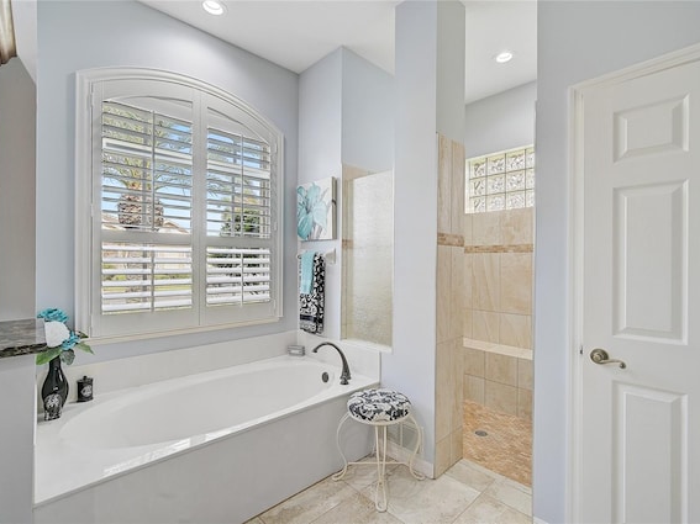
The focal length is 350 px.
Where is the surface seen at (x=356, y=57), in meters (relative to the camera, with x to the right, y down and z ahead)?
(0.06, -1.72, 2.96)

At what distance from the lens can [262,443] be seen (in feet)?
6.23

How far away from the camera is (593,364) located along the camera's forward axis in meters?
1.52

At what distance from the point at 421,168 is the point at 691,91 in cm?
130

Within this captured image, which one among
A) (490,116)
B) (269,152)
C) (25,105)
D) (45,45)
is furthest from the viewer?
(490,116)

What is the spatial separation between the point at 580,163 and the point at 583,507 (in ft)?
5.10

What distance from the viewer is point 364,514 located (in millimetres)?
1861

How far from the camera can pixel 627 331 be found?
144 cm

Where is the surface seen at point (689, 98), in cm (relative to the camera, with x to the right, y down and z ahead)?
(130, -63, 129)

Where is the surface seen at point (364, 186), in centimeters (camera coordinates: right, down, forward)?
(12, -59, 276)

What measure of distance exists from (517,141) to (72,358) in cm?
392

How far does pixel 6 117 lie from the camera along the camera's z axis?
1.24 m

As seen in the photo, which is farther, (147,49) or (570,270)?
(147,49)

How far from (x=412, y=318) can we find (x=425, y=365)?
0.31 meters

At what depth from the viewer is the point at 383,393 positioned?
2.22 metres

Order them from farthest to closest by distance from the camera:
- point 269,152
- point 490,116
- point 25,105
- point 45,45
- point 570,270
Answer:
point 490,116 → point 269,152 → point 45,45 → point 570,270 → point 25,105

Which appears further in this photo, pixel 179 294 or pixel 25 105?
pixel 179 294

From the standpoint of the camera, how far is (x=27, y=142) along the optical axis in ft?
4.15

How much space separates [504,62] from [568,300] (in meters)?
2.43

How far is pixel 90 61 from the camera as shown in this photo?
89.2 inches

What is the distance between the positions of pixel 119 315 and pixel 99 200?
0.72 metres

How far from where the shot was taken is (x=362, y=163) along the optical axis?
3.01 m

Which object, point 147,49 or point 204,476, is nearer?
point 204,476
